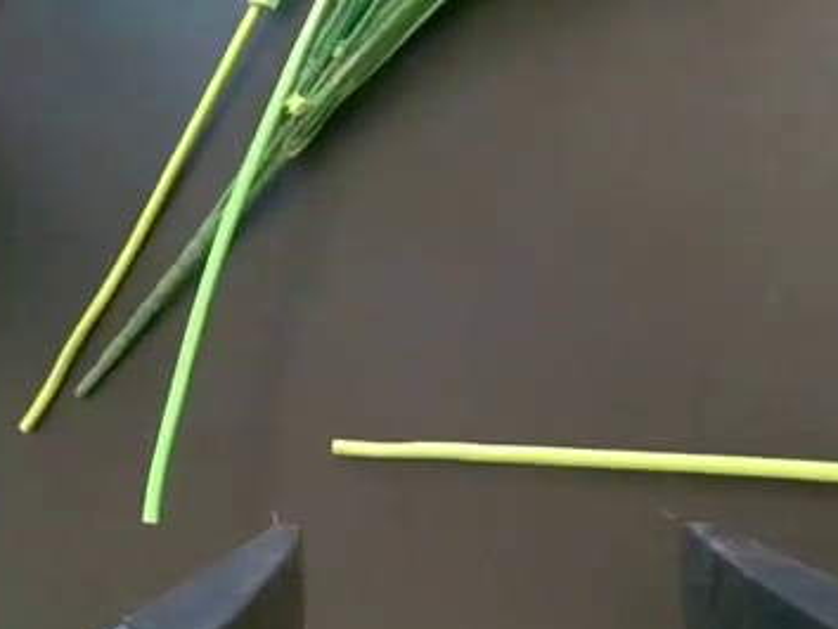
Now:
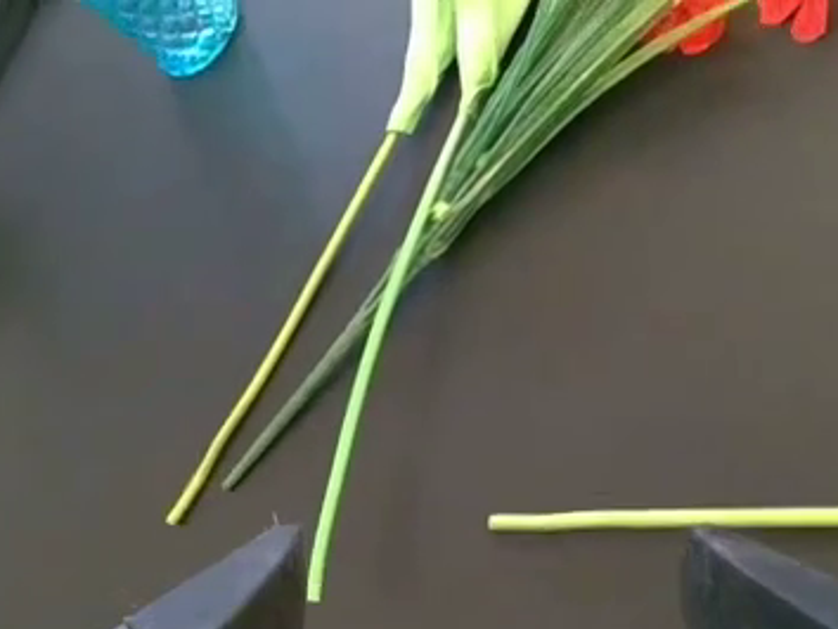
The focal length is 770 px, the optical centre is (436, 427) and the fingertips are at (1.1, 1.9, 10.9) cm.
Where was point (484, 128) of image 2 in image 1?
[344, 11]
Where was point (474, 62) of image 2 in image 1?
out of view
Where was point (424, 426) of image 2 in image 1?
[275, 343]
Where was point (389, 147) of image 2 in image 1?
[251, 22]
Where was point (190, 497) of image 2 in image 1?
[43, 404]
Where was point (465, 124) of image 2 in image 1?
[325, 4]
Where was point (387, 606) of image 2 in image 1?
[231, 528]
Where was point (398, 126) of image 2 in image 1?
[260, 1]
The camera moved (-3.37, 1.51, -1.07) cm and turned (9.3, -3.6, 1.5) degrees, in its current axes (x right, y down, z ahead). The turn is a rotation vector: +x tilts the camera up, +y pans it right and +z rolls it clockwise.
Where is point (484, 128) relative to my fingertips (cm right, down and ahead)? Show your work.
Match in image 1: (344, 11)
Lens distortion: small
Without the rotation = (344, 11) rotated by (-9.3, 3.6, -1.5) degrees = (389, 164)
Parallax in x = 389 - 484 = -95 px
Pixels from centre = 389 - 436 = -47 px
Depth = (focal length * move right - pixels from centre * move ahead) / parallax = (770 * (-3.37) - (-47) * (-1.07)) / (-95) = (-2594.9 - 50.29) / (-95) = -2645.19 / (-95) = 27.8 cm
Right of the camera = (x - centre x) * depth / focal length = (484 - 436) * 27.8 / 770 = 1.7 cm
Down from the camera = (y - centre y) * depth / focal length = (128 - 427) * 27.8 / 770 = -10.8 cm
From the fingertips = (right, down, depth) - fingertips = (1.7, -10.8, 27.8) - (1.1, 1.9, 10.9) = (0.6, -12.7, 16.9) cm
Would the fingertips close on that exact spot? no
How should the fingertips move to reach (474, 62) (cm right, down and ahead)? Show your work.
Match in image 1: out of view, so can't triangulate
Depth by eye ≈ 29.2 cm
Right of the camera ≈ 1.5 cm
Down from the camera ≈ -14.0 cm
From the fingertips = (right, down, depth) - fingertips = (1.5, -14.0, 29.2) - (1.1, 1.9, 10.9) = (0.4, -15.9, 18.3) cm
Would the fingertips close on that exact spot? no
